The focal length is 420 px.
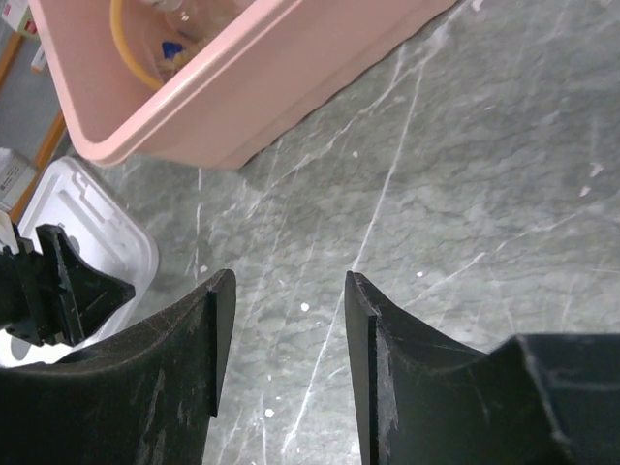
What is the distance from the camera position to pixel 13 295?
31.0 cm

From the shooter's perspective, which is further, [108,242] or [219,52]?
[108,242]

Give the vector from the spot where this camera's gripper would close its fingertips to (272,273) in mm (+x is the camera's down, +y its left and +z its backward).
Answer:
(18, 25, -215)

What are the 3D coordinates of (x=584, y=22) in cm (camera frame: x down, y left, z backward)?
(-13.9, -18.2, -27.7)

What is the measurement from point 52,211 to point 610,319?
1.783ft

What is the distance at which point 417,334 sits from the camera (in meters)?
0.09

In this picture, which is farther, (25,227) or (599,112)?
(25,227)

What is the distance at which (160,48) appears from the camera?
0.38 metres

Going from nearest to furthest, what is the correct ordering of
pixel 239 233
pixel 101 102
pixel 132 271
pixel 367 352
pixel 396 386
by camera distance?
1. pixel 396 386
2. pixel 367 352
3. pixel 101 102
4. pixel 239 233
5. pixel 132 271

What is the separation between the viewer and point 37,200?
501 millimetres

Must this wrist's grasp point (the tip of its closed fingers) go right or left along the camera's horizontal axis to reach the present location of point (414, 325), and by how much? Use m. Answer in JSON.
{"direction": "right", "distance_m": 0.031}

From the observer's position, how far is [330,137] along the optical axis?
352 millimetres

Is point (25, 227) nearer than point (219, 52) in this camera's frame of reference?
No

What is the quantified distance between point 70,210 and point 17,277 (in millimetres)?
184

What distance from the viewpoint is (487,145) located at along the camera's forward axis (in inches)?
11.65

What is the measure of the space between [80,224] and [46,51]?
0.21 m

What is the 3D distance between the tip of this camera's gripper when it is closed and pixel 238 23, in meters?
0.15

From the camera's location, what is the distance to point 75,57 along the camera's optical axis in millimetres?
303

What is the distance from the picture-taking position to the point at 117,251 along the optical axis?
434 millimetres

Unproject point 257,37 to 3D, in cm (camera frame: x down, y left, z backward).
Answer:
(-10.5, 2.9, -22.5)

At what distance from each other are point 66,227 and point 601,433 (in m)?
0.53

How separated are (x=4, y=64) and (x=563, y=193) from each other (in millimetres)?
680

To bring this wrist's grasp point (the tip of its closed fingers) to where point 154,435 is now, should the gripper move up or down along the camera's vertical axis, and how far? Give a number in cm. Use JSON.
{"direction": "down", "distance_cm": 1.9}

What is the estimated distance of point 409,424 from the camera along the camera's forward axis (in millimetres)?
65

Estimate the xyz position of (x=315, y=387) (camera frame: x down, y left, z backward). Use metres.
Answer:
(0.123, -0.004, -0.335)

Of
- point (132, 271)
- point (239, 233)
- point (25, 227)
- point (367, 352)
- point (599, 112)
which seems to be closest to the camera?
point (367, 352)

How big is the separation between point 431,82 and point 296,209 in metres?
0.15
